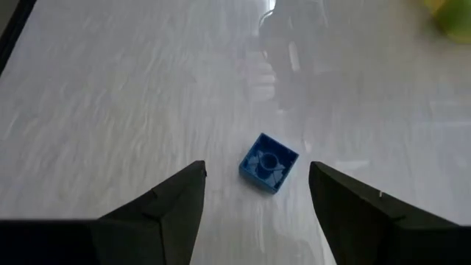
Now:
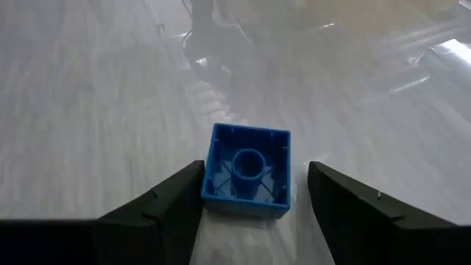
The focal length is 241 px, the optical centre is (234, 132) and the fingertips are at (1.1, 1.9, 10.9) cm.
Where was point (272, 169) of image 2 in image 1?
[283, 169]
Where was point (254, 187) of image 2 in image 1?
[267, 173]
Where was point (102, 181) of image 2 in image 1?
[191, 141]
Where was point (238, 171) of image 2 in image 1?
[262, 162]
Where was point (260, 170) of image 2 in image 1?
[273, 167]
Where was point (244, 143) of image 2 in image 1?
[272, 149]
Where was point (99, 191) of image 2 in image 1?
[188, 146]
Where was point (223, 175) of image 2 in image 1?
[255, 159]
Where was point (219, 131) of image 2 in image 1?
[262, 137]
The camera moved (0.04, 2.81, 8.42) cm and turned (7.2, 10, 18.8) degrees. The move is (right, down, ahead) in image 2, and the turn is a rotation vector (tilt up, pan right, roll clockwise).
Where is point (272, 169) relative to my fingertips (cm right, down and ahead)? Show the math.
Match in image 1: (283, 169)
Lens distortion: small
With the camera's turn undone = (283, 169) rotated by (-7.2, -10, -18.8) degrees = (256, 188)
Shift in y = 188 - 169 = 19 px
Pixels from centre = 188 - 132 = 56 px
Depth = (focal length * move down - pixels from centre * move ahead) / shift = (241 * 2.81 - 56 * 8.42) / 19 = (677.21 - 471.52) / 19 = 205.69 / 19 = 10.8 cm
Right of the camera = (x - centre x) * depth / focal length = (272 - 234) * 10.8 / 241 = 1.7 cm
Down from the camera = (y - centre y) * depth / focal length = (169 - 132) * 10.8 / 241 = 1.7 cm
From the fingertips = (right, down, depth) - fingertips = (1.7, 1.7, 10.8) - (1.1, 1.9, 10.9) = (0.6, -0.2, -0.1) cm
Is that point where the fingertips would close? yes
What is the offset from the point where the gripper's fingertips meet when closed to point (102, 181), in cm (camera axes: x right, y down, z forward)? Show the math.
Match in image 1: (191, 141)
Lens distortion: small
With the camera's turn undone = (191, 141) rotated by (-7.2, -10, -18.8) degrees = (156, 194)
Shift in x = 156 - 102 = 54 px
Pixels from centre = 156 - 234 = -78 px
Depth = (focal length * move right - pixels from centre * move ahead) / shift = (241 * 0.04 - (-78) * 8.42) / 54 = (9.64 - (-656.76)) / 54 = 666.4 / 54 = 12.3 cm
Right of the camera = (x - centre x) * depth / focal length = (102 - 234) * 12.3 / 241 = -6.7 cm
Down from the camera = (y - centre y) * depth / focal length = (181 - 132) * 12.3 / 241 = 2.5 cm
From the fingertips = (right, down, depth) - fingertips = (-6.7, 2.5, 12.3) - (1.1, 1.9, 10.9) = (-7.8, 0.6, 1.4) cm
Is that point where the fingertips would close? no
